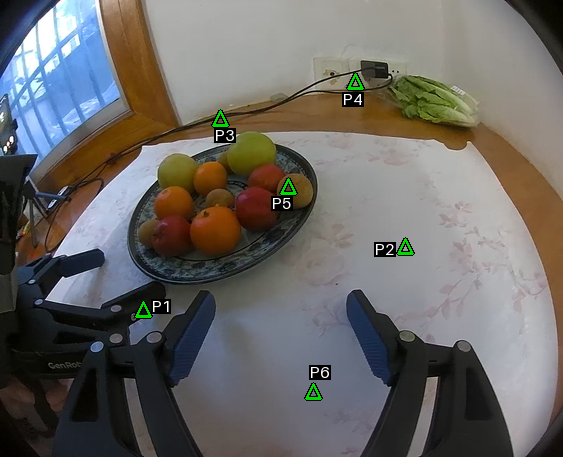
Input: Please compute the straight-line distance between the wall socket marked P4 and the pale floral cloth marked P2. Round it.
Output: Approximately 48 cm
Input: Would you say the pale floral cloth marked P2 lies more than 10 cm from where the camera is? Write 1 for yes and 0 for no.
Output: 1
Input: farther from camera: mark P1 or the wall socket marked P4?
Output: The wall socket marked P4
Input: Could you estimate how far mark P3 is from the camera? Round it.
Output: Approximately 39 cm
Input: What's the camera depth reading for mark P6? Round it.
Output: Approximately 9 cm
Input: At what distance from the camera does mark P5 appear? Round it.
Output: Approximately 14 cm
